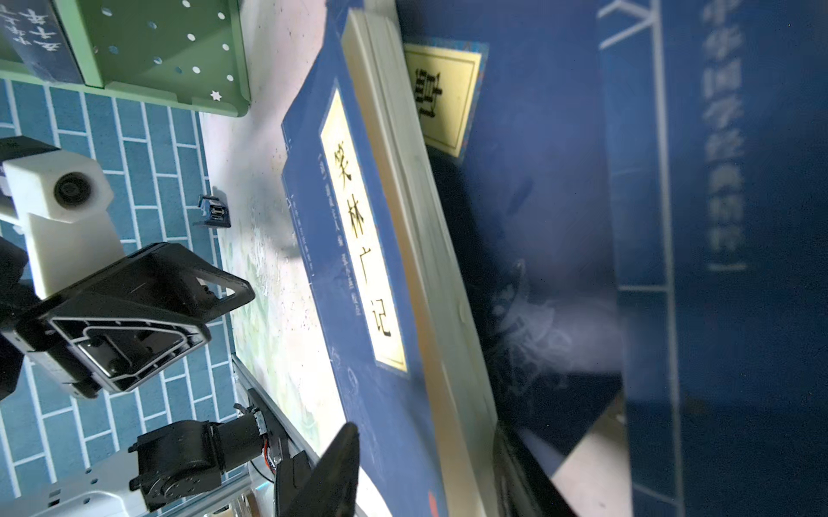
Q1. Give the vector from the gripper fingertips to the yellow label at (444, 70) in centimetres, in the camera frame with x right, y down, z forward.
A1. 0.9, -11.5, 0.7

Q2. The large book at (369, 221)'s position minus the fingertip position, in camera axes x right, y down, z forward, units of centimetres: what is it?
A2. -1.9, -6.8, 2.1

